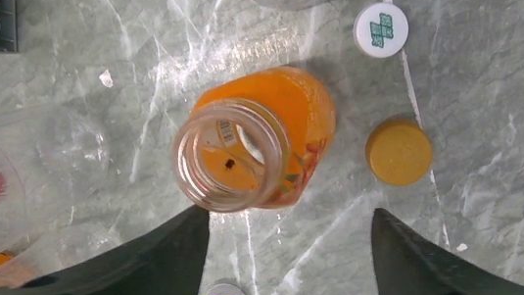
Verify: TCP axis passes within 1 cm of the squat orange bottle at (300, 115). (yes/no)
No
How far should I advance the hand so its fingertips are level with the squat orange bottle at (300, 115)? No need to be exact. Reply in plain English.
It's 3 cm.
